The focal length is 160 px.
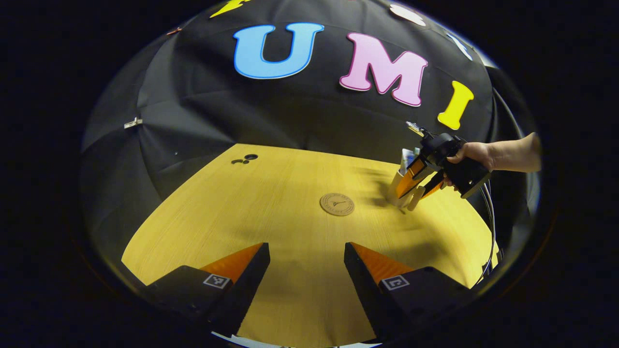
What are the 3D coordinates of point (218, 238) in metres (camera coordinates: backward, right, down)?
(-0.231, -0.167, 0.127)

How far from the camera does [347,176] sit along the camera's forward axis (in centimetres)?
50.2

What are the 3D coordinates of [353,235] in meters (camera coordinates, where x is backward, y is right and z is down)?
(-0.282, 0.091, 0.131)

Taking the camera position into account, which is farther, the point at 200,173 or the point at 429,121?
the point at 429,121

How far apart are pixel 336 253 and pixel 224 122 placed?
65.1 cm

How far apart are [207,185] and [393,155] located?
766 millimetres

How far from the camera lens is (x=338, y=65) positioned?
39.8cm

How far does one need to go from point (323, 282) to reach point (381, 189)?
36.4cm

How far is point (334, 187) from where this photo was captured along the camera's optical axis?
0.434m

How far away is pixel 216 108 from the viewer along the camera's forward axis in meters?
0.492

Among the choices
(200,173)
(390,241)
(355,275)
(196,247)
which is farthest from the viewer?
(200,173)

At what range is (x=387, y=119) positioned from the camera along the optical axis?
54.4 centimetres

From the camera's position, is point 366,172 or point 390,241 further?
point 366,172

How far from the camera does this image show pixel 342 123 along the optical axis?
57.8 centimetres

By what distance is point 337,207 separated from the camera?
0.358m

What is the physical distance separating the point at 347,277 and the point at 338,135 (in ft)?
1.883

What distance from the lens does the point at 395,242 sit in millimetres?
264
